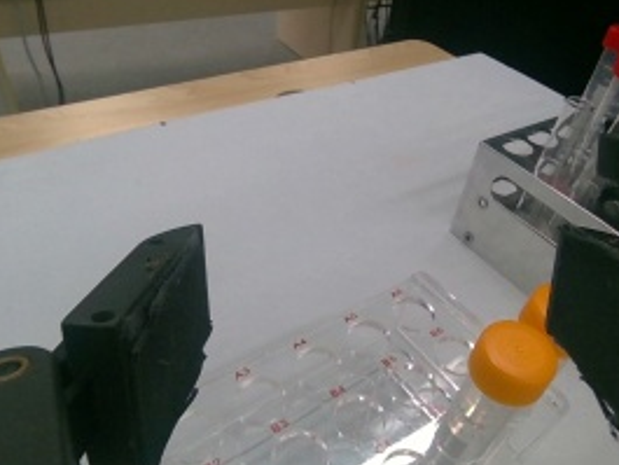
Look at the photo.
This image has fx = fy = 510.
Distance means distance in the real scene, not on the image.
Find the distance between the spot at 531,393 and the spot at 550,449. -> Approximately 14.4 centimeters.
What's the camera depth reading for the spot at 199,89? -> Approximately 52.7 centimeters.
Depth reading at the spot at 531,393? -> Approximately 12.5 centimeters.
